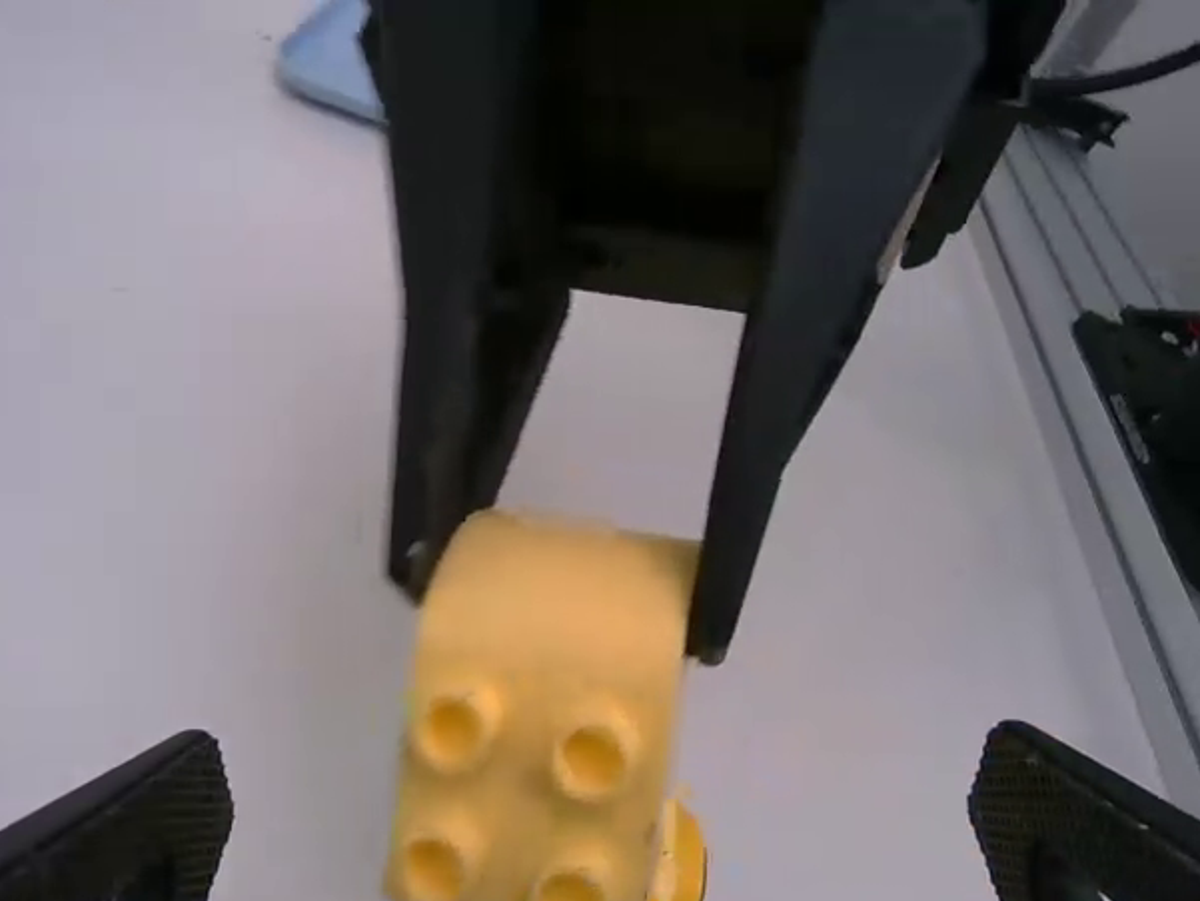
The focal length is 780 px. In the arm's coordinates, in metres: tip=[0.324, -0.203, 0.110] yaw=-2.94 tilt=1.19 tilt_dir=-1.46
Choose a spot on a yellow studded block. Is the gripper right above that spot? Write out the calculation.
Yellow studded block: at (550, 650)
Where the gripper would land: (604, 769)
Error right in the picture ≈ -0.010 m
Error up in the picture ≈ 0.006 m
Picture right, in the arm's axes = (cos(yaw), sin(yaw)) = (cos(-2.94), sin(-2.94)) = (-0.980, -0.200)
Picture up, in the arm's axes = (-sin(yaw), cos(yaw)) = (0.200, -0.980)
Move = error right * picture right + error up * picture up = -0.010 * (-0.980, -0.200) + 0.006 * (0.200, -0.980) = (0.011, -0.004) m
New position = tip + move = (0.324, -0.203) + (0.011, -0.004) = (0.335, -0.207) m
Length of the move = sqrt(0.011^2 + (-0.004)^2) = 0.012 m
Lined up (within 0.02 m)? 0.012 < 0.02, so yes
